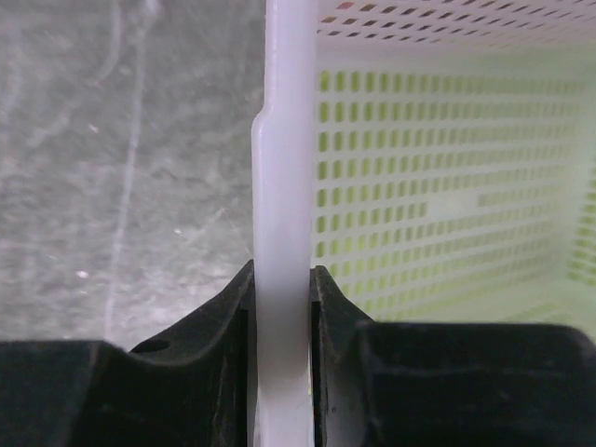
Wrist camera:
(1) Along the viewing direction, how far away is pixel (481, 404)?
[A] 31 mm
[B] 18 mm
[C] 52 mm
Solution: [A] 31 mm
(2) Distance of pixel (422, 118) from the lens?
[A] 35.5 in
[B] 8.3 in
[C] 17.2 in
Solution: [B] 8.3 in
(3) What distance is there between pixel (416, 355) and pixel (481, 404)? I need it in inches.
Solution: 0.2 in
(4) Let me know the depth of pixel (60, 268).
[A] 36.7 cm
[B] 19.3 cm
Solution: [A] 36.7 cm
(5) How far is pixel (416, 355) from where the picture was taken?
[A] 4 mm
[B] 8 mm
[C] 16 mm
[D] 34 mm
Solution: [D] 34 mm
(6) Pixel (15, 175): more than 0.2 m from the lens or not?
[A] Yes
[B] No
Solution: [A] Yes
